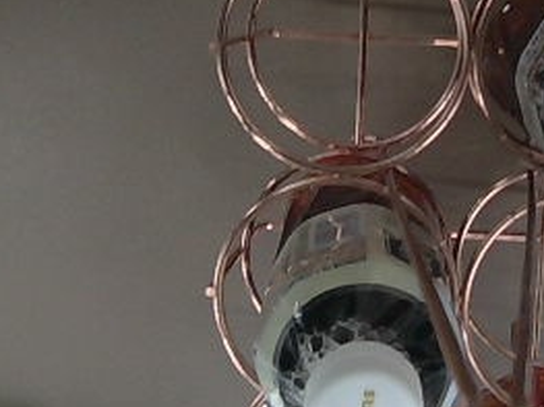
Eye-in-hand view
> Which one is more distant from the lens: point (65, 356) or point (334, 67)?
Ranking point (65, 356) and point (334, 67) by depth, the farther comes out as point (65, 356).
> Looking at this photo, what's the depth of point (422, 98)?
The camera sees point (422, 98) at a depth of 460 mm.
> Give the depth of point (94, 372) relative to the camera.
The distance between the lens and point (94, 372) is 553 mm.
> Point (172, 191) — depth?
Seen from the camera, point (172, 191) lies at a depth of 506 mm.
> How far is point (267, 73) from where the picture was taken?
From the viewpoint of this photo, point (267, 73) is 474 mm away.
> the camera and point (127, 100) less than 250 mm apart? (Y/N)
N
